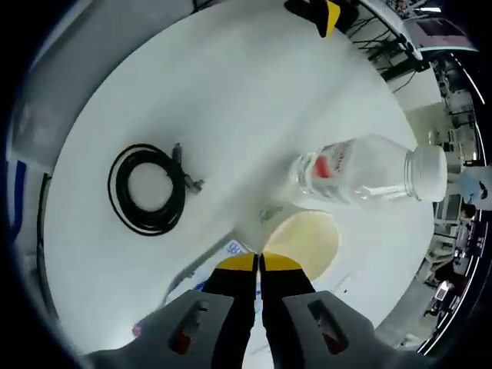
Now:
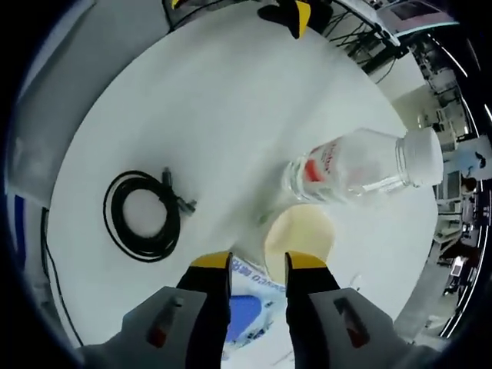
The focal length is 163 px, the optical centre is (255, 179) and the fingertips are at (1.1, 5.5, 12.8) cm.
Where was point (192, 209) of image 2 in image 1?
[199, 188]
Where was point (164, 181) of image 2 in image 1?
[173, 157]
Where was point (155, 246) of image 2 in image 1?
[157, 220]
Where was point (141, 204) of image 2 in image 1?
[147, 177]
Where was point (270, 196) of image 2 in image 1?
[276, 186]
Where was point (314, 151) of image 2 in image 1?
[326, 149]
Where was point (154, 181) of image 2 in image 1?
[164, 156]
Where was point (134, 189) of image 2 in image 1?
[141, 162]
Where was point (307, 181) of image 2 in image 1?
[316, 176]
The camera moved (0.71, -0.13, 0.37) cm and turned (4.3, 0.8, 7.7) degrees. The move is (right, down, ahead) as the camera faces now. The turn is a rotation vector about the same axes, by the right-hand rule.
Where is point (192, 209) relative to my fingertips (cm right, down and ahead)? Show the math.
Match in image 1: (199, 188)
Lens distortion: small
Corrected for the turn = (199, 188) rotated by (-4.3, -0.8, -7.7) degrees = (199, 208)
Shift in x = 199 - 192 = 7 px, too small to triangulate
Depth: about 16.8 cm
Right of the camera: about -6.9 cm
Down from the camera: about 3.3 cm
From the fingertips = (right, down, depth) - fingertips = (-6.9, 3.3, 16.8) - (1.1, 5.5, 12.8) = (-8.0, -2.2, 4.0) cm
Is that point where the fingertips would close? no
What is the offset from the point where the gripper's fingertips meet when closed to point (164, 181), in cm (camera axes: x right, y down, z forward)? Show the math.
Match in image 1: (173, 157)
Lens distortion: too large to triangulate
Depth: about 16.9 cm
Right of the camera: about -10.6 cm
Down from the camera: about 0.3 cm
From the fingertips = (right, down, depth) - fingertips = (-10.6, 0.3, 16.9) - (1.1, 5.5, 12.8) = (-11.7, -5.2, 4.1) cm
Is that point where the fingertips would close? no
